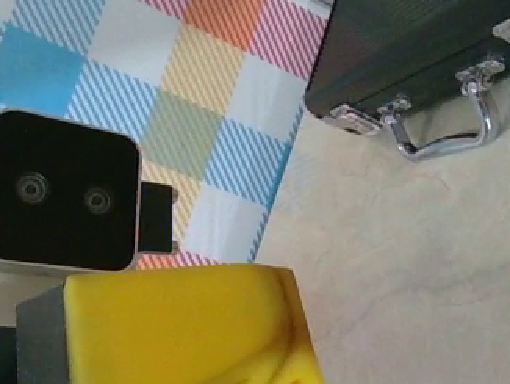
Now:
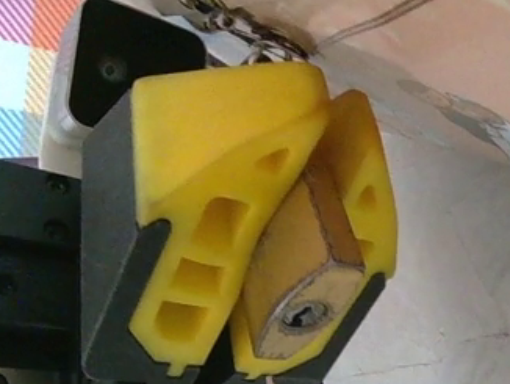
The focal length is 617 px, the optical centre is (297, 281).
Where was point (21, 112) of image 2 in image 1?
[155, 88]
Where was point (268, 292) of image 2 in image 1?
moved
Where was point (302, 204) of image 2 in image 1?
moved
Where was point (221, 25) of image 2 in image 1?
moved
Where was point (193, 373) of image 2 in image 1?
moved
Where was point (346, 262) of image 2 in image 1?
moved
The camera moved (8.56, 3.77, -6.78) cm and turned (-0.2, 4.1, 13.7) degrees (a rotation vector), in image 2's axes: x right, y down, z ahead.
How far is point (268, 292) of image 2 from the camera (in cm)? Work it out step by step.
Match in image 1: it moved, so can't triangulate
Depth by eye ≈ 11.5 cm
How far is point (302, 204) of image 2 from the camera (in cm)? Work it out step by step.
Match in image 1: it moved, so can't triangulate
Depth by eye ≈ 11.1 cm
